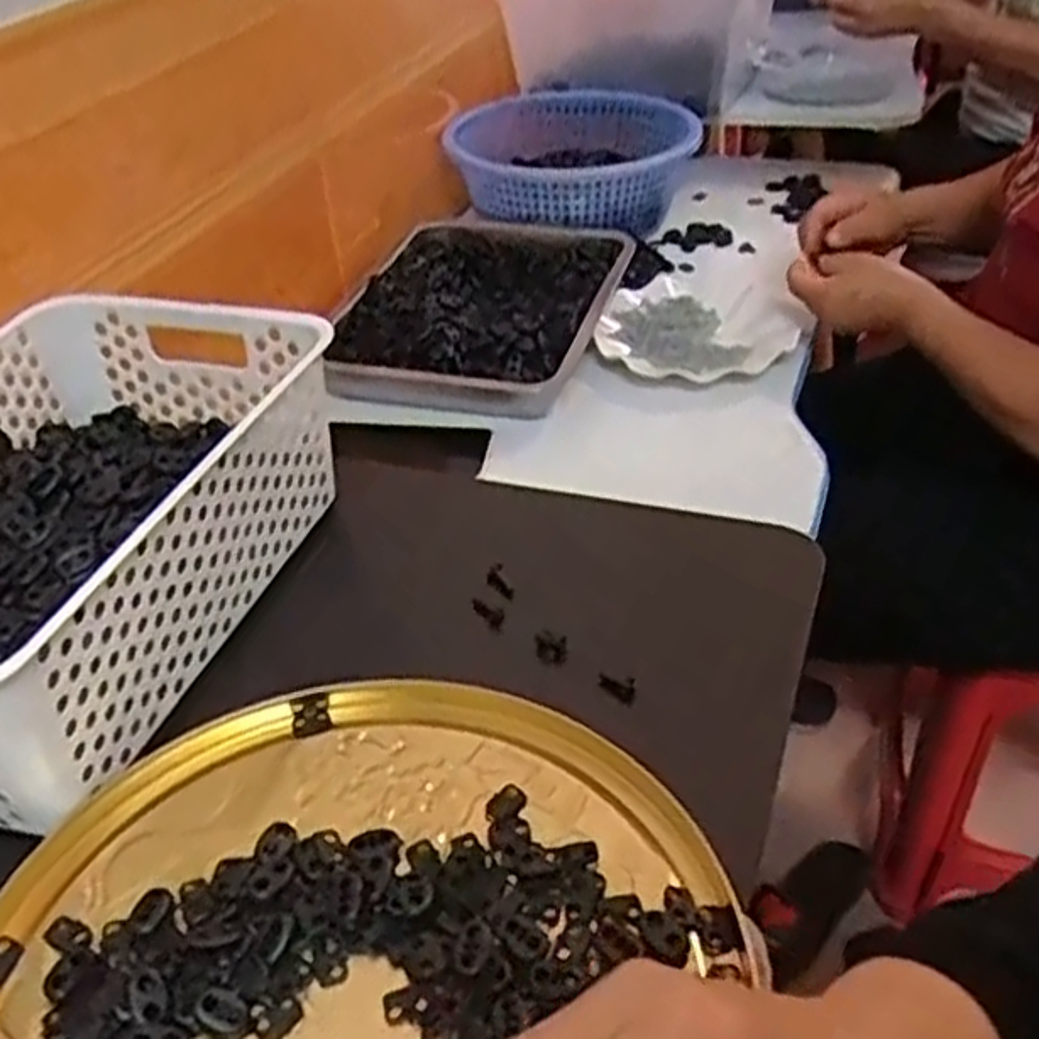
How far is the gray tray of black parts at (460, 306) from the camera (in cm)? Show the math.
Opposite edges: (336, 314), (592, 338)
Physical size ≈ 24.5 cm
Size in the image = √((592 − 336)² + (338 − 314)²) = 257 px
Focal length ≈ 1080 px
Depth = focal length × physical size ÷ size in the image = 1080 × 24.5 ÷ 257 = 103.0 cm
